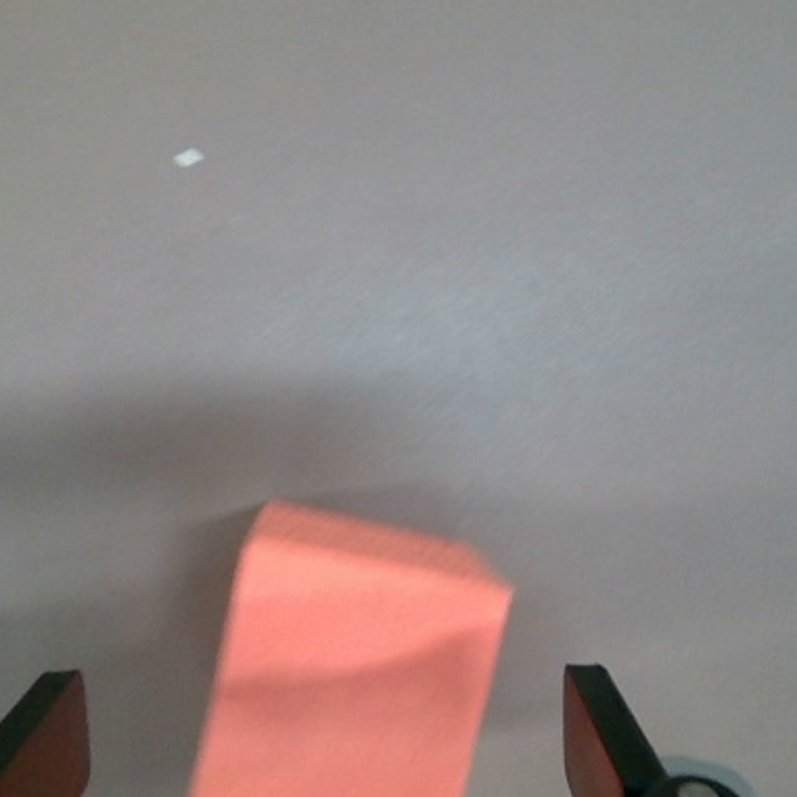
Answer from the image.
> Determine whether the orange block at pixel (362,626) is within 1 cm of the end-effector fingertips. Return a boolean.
false
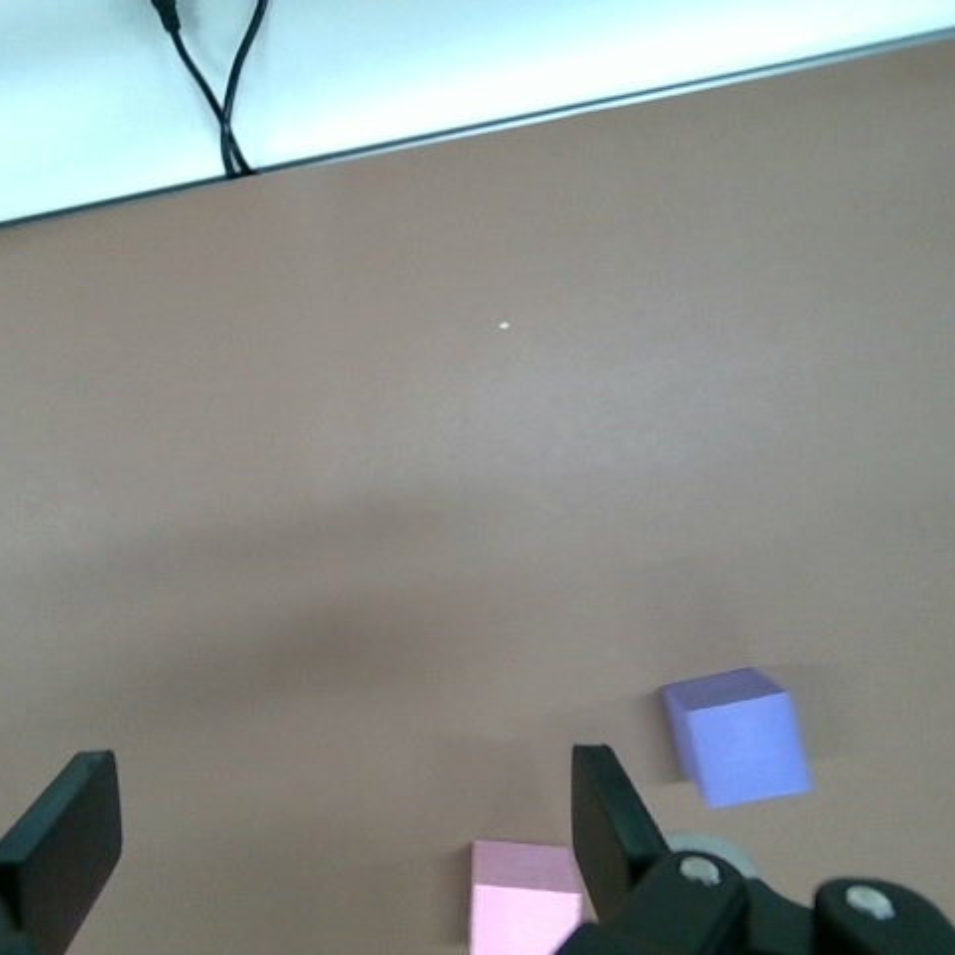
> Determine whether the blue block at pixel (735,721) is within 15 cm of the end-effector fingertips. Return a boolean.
false
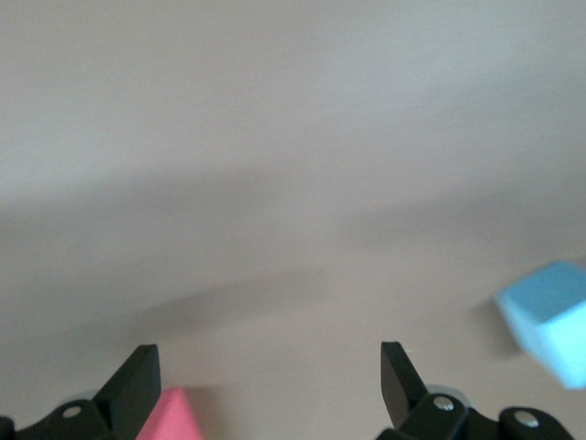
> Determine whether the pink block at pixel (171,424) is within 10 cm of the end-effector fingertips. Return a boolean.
false
